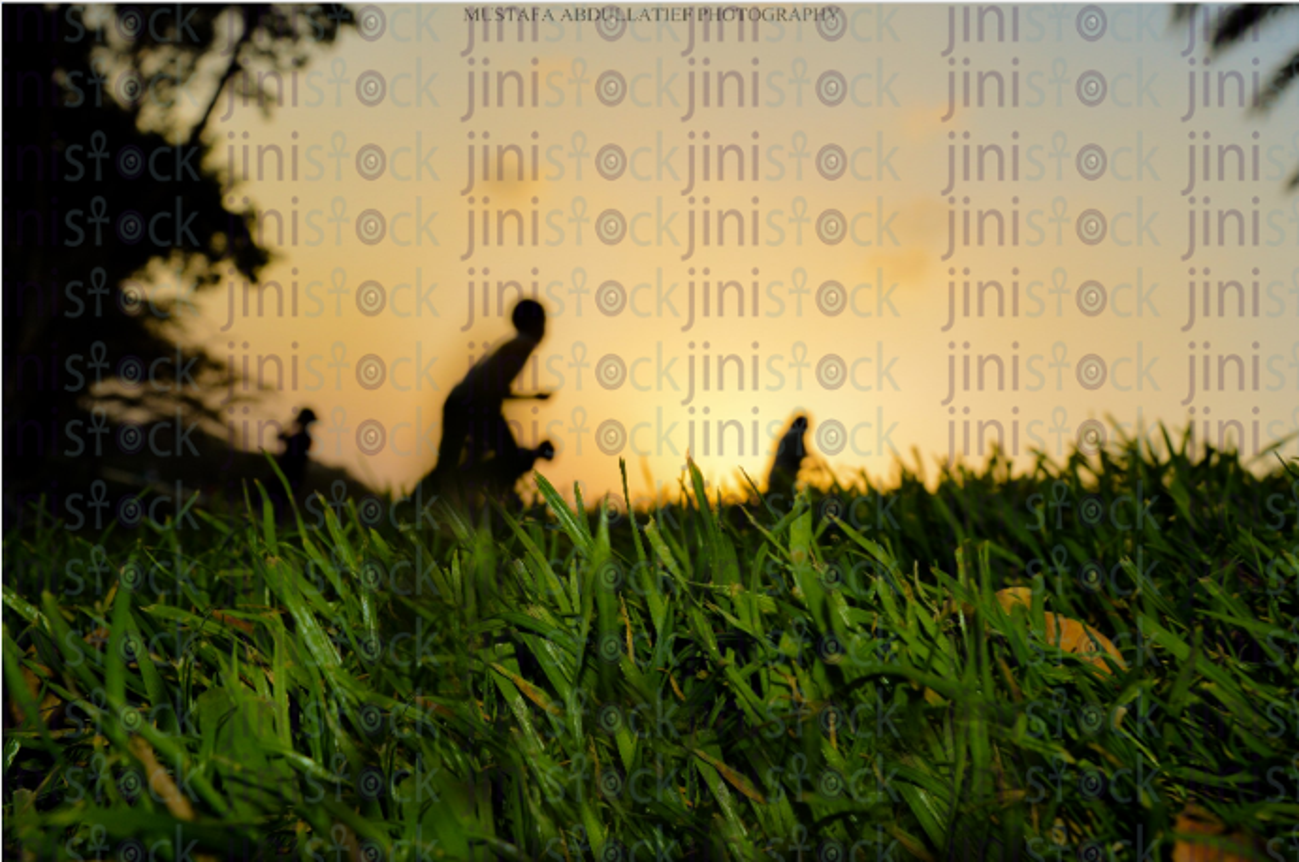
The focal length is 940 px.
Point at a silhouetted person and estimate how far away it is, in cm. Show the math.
Pixel: (486, 403)
Edges: (443, 490), (537, 303)
Apparent size = √((537 - 443)² + (490 - 303)²) = 209 px
True size ≈ 105.0 cm
Distance = focal length · true size / apparent size = 940 · 105.0 / 209 = 472.2 cm
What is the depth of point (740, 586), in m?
1.723
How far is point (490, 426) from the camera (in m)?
4.746
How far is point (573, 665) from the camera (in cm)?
165.3
